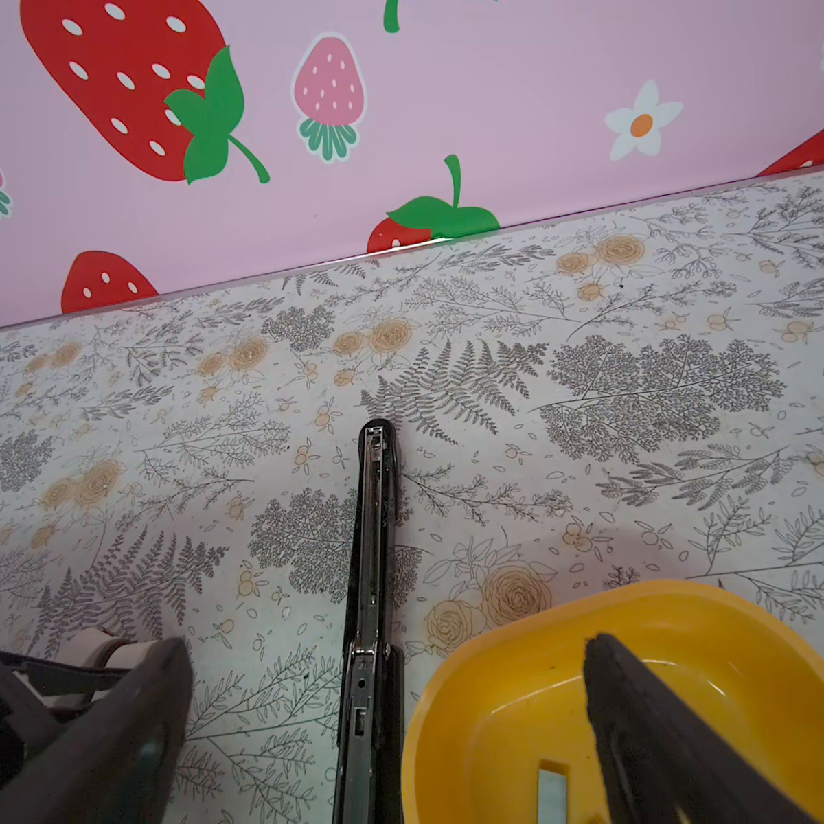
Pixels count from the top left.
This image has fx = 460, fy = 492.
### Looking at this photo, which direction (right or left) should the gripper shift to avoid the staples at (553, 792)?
Left.

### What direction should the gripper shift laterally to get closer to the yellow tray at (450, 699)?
Right.

